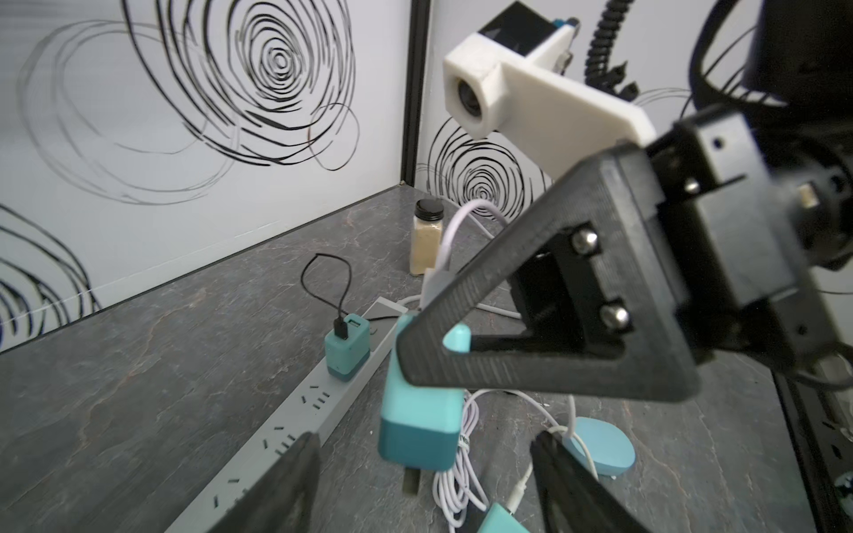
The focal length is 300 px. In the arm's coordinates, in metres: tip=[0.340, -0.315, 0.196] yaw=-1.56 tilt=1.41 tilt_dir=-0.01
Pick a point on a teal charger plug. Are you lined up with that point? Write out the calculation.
Teal charger plug: pixel (418, 415)
Spot straight below the gripper: (424, 438)
Gap right in the image ≈ -0.003 m
Gap up in the image ≈ -0.001 m
Image right, in the arm's axes = (cos(yaw), sin(yaw)) = (cos(-1.56), sin(-1.56)) = (0.011, -1.000)
Image up, in the arm's axes = (-sin(yaw), cos(yaw)) = (1.000, 0.011)
Move = gap right * image right + gap up * image up = -0.003 * (0.011, -1.000) + (-0.001) * (1.000, 0.011) = (-0.001, 0.003) m
New position = tip + move = (0.340, -0.315) + (-0.001, 0.003) = (0.339, -0.312) m
Length of the move = sqrt((-0.001)^2 + 0.003^2) = 0.003 m
Lined up (within 0.02 m)? 0.003 < 0.02, so yes
